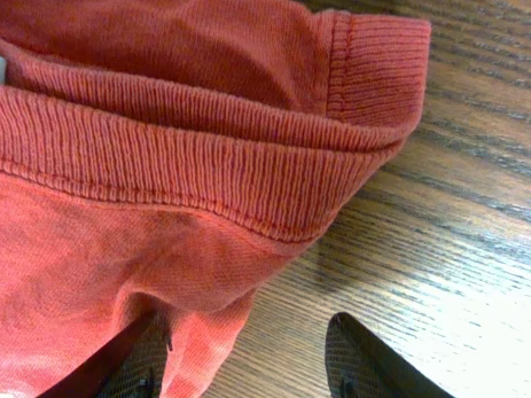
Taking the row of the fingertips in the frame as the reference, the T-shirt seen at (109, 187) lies above it.
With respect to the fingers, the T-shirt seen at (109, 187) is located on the left.
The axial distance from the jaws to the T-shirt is 0.5 in.
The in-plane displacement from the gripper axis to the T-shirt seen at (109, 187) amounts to 1.3 in to the left and 1.3 in up.
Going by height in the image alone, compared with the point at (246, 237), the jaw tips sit lower.
